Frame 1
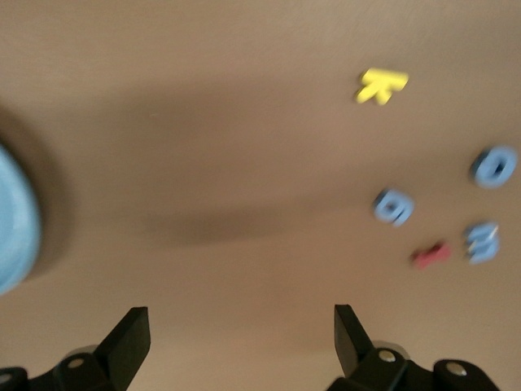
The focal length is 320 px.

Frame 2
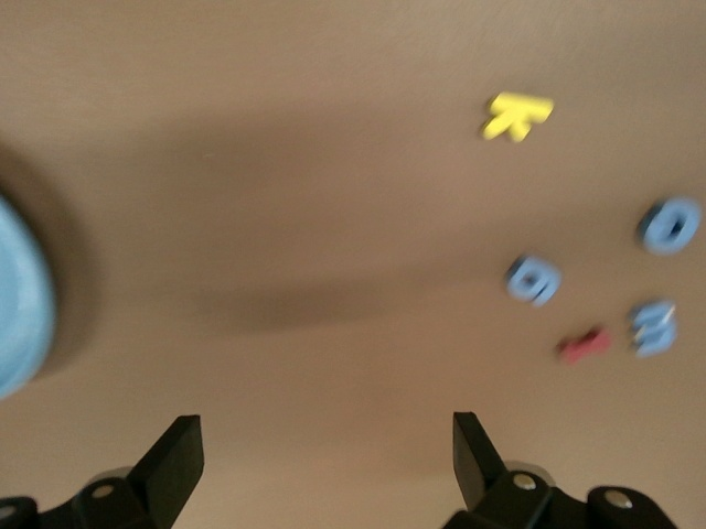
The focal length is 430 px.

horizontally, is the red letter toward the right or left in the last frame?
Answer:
right
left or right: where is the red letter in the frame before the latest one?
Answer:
right
